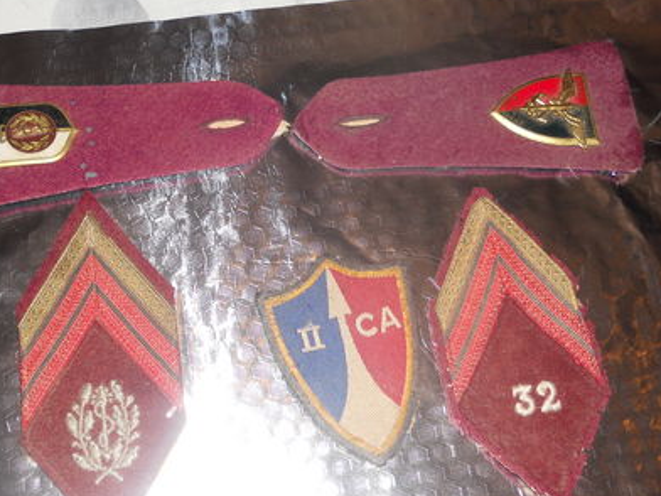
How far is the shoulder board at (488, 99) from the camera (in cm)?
28.4
